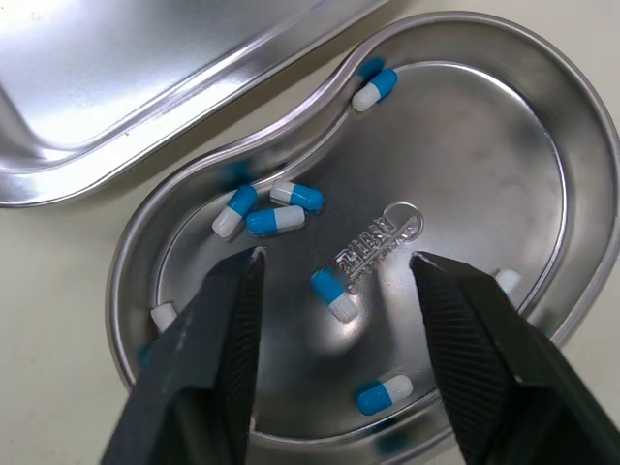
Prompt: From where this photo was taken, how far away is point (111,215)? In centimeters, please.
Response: Close to 13.6 cm.

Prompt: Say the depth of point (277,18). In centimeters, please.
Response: The camera is 15.2 cm from point (277,18).

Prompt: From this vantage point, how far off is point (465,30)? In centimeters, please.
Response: Looks like 13.7 cm.

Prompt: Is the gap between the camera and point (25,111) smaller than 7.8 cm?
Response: No

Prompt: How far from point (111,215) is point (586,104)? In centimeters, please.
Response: Around 17.3 cm.

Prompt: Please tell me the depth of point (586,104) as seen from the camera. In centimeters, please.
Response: 13.0 cm.

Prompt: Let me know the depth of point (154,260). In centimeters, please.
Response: Point (154,260) sits about 12.6 cm away.

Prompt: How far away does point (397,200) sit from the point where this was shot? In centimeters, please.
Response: That's 13.9 cm.

